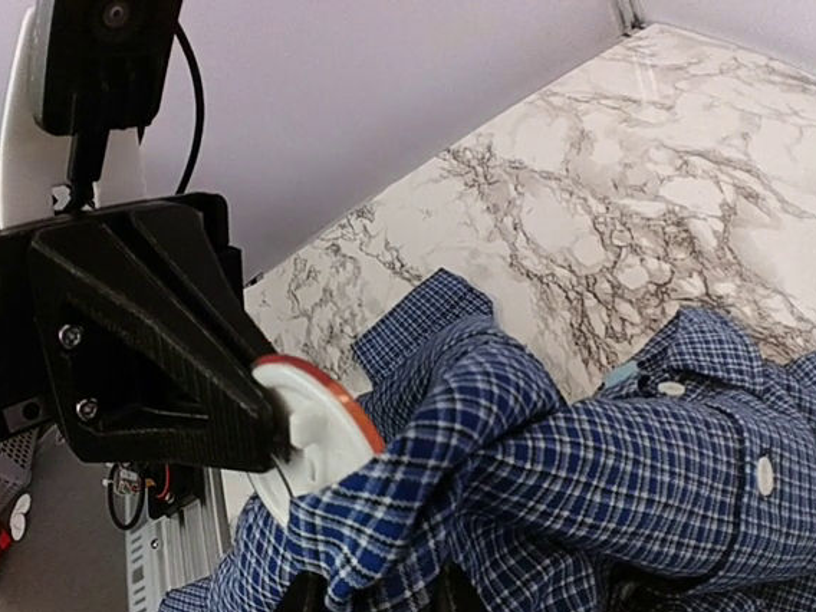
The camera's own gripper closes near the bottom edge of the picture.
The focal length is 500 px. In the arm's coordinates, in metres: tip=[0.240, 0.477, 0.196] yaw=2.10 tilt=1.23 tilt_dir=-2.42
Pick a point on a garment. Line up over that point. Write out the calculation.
Garment: pixel (614, 523)
Going straight down, the gripper lands at: (370, 592)
Gap right in the picture: about 0.050 m
Gap up in the picture: about 0.012 m
Picture right, in the arm's axes = (cos(yaw), sin(yaw)) = (cos(2.10), sin(2.10)) = (-0.505, 0.863)
Picture up, in the arm's axes = (-sin(yaw), cos(yaw)) = (-0.863, -0.505)
Move = gap right * picture right + gap up * picture up = 0.050 * (-0.505, 0.863) + 0.012 * (-0.863, -0.505) = (-0.036, 0.037) m
Target = tip + move = (0.240, 0.477) + (-0.036, 0.037) = (0.204, 0.514) m
Length of the move = sqrt((-0.036)^2 + 0.037^2) = 0.052 m
Lined up before the move (within 0.02 m)? 0.052 >= 0.02, so no
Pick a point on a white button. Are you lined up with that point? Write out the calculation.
White button: pixel (765, 466)
Going straight down, the gripper lands at: (370, 592)
Gap right in the picture: about 0.103 m
Gap up in the picture: about 0.023 m
Picture right, in the arm's axes = (cos(yaw), sin(yaw)) = (cos(2.10), sin(2.10)) = (-0.505, 0.863)
Picture up, in the arm's axes = (-sin(yaw), cos(yaw)) = (-0.863, -0.505)
Move = gap right * picture right + gap up * picture up = 0.103 * (-0.505, 0.863) + 0.023 * (-0.863, -0.505) = (-0.072, 0.077) m
Target = tip + move = (0.240, 0.477) + (-0.072, 0.077) = (0.168, 0.554) m
Length of the move = sqrt((-0.072)^2 + 0.077^2) = 0.105 m
Lined up (within 0.02 m)? 0.105 >= 0.02, so no
